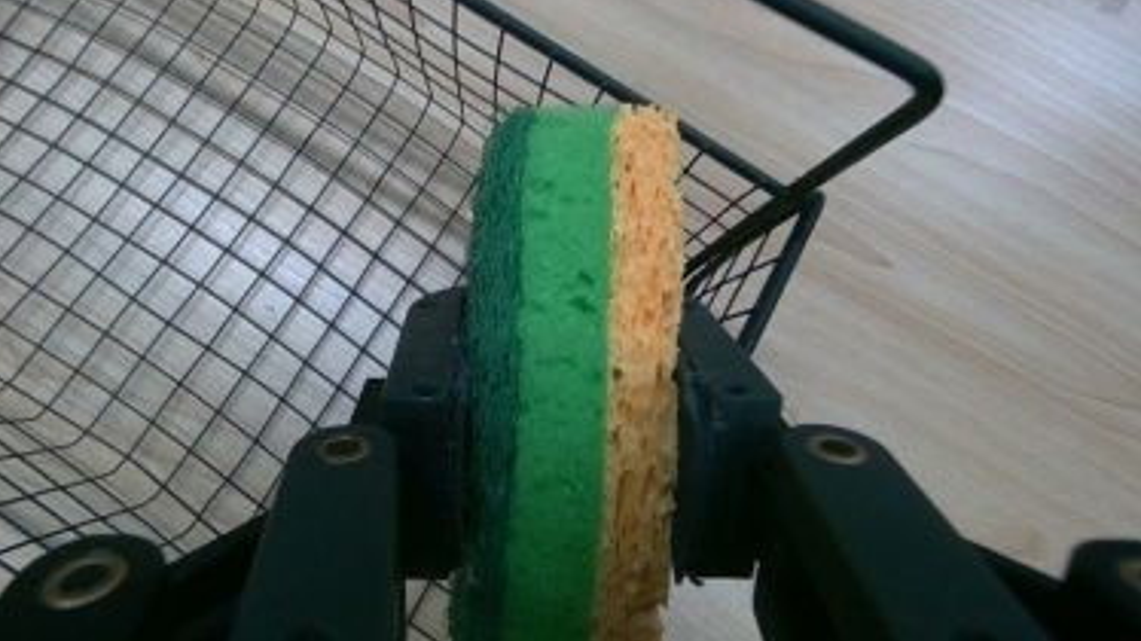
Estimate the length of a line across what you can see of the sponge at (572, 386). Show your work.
Physical size ≈ 2.4 cm
Edge pixels: (473, 381), (671, 391)
Apparent size = √((671 − 473)² + (391 − 381)²) = 198 px
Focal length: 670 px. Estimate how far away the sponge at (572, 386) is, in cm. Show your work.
Distance = focal length × physical size / apparent size = 670 × 2.4 / 198 = 8.1 cm
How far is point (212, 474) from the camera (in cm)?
18.4
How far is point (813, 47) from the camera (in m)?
0.24
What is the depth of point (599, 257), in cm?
8.0
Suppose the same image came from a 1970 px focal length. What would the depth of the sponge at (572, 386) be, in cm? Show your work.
Distance = focal length × physical size / apparent size = 1970 × 2.4 / 198 = 23.9 cm
